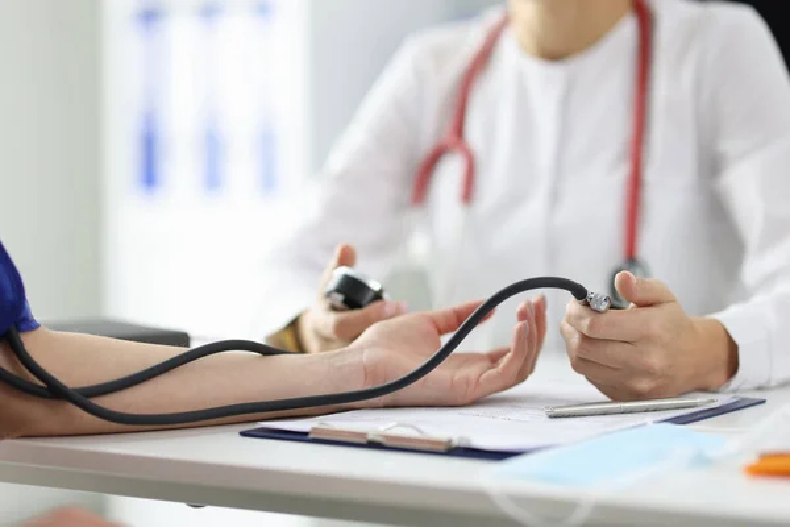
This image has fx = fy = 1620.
[request] Range to the black clipboard clip, in mm? Tell me briefly.
[reply] About 1110mm from the camera.
[request] Find the distance between the metal pen seen at x=626, y=407 and the black clipboard clip seen at x=385, y=438. [mm] Tell me briefly.
[reply] Around 219mm, point to point.
[request] Tell me the distance from the viewpoint to point x=46, y=402. [mm] Answer in a sentence.
[reply] The depth is 1189mm.
[request] How far does the clipboard lie from the point of view of this shot, in mm? Answer in a sentence.
[reply] It's about 1079mm away.
